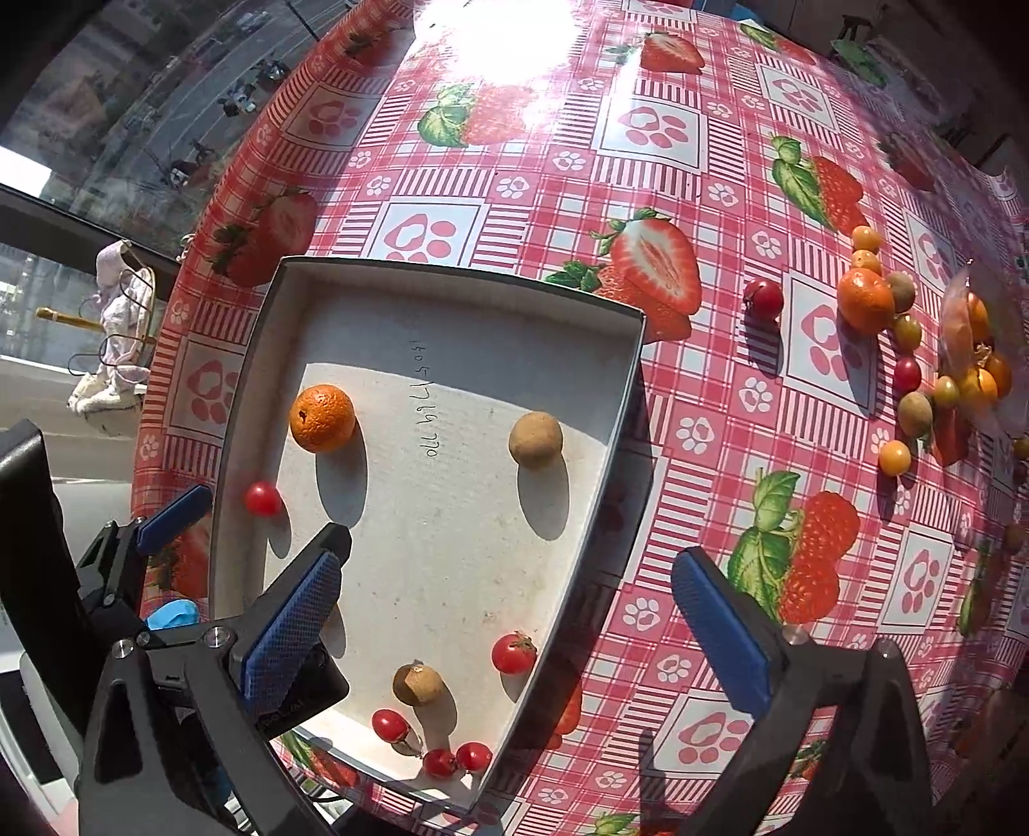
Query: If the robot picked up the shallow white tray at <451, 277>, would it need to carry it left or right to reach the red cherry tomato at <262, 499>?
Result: left
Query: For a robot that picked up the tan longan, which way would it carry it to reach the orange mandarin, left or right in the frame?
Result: left
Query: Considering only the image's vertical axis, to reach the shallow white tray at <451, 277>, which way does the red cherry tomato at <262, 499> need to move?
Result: up
